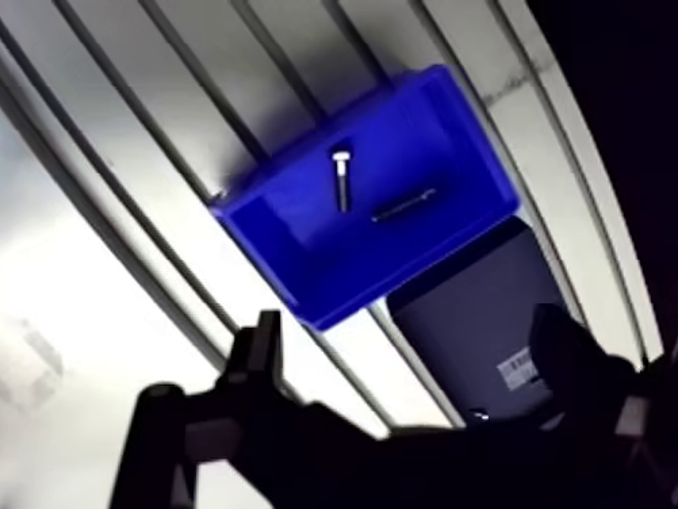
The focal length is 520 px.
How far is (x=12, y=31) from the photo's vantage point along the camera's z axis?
0.30 metres

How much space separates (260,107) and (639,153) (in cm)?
139.1

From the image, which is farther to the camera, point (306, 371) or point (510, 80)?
point (306, 371)

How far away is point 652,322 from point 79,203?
0.52m

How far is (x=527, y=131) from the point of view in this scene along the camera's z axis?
1.200 ft

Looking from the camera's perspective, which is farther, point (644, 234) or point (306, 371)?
point (644, 234)

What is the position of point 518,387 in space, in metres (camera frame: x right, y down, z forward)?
(0.167, 0.122, 0.449)

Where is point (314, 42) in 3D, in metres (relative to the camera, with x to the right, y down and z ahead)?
(-0.015, -0.143, 0.330)

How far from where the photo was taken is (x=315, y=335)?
0.42 meters

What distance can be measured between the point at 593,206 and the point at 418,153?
0.17 metres

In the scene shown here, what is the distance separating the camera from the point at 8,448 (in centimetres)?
42.2

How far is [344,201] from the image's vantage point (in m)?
0.36

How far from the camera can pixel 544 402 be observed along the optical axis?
18.11 inches

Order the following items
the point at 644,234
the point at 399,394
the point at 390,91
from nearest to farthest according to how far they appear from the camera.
the point at 390,91
the point at 399,394
the point at 644,234

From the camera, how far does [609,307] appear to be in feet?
1.42

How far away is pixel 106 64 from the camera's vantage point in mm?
324

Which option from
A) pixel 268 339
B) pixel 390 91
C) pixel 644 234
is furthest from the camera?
pixel 644 234

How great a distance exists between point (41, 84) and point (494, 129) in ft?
1.11

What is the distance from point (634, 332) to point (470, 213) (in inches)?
10.38

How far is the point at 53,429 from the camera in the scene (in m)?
0.42

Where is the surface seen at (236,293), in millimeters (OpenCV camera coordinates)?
(-79, 30, 394)

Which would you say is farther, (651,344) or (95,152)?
(651,344)

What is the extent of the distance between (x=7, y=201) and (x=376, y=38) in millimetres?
297
